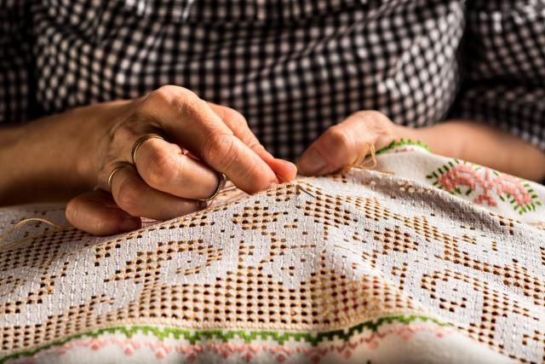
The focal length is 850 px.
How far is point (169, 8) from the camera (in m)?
0.519
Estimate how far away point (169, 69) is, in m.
0.525
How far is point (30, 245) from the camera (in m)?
0.400
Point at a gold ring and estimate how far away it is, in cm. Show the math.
Location: (141, 142)
Edges: (130, 154), (157, 134)
Span in pixels = sqrt((157 - 130)^2 + (154 - 134)^2) = 34 px
Physical span: about 1.6 cm
Depth = focal length * physical span / span in pixels = 850 * 1.6 / 34 = 40.0 cm
